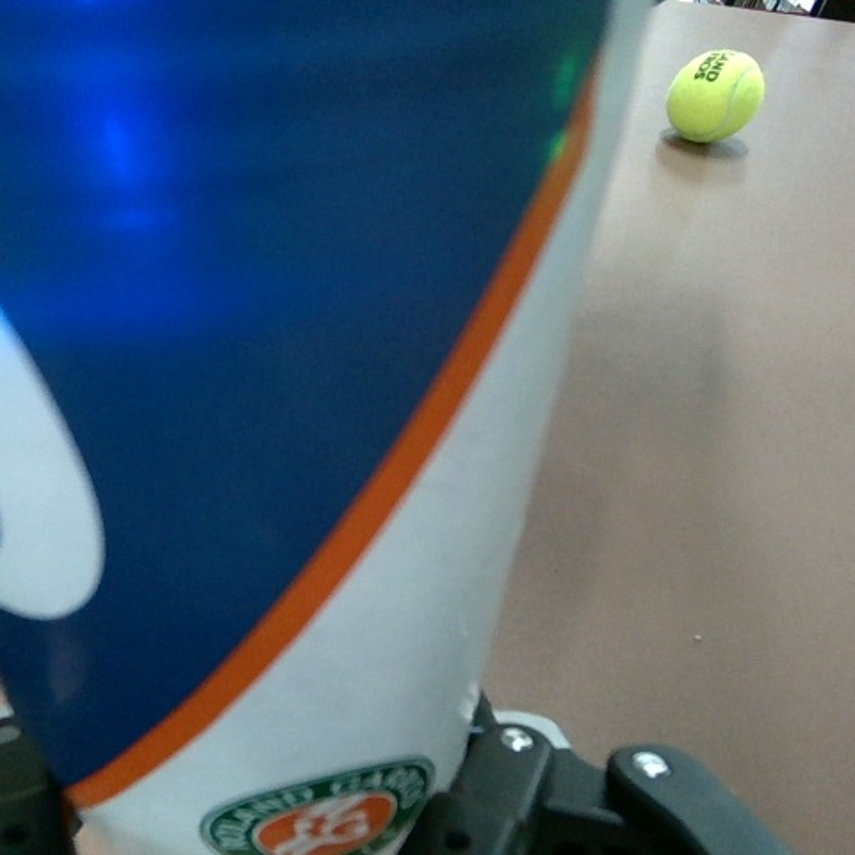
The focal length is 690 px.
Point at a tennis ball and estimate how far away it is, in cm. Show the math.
Pixel: (715, 98)
Edge pixels: (715, 50), (715, 141)
Span in pixels = 141 - 50 = 91 px
Physical span ≈ 7.2 cm
Depth = focal length × physical span / span in pixels = 690 × 7.2 / 91 = 54.6 cm
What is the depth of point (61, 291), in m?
0.04
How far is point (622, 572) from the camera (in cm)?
25.9
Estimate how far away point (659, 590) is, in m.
0.25
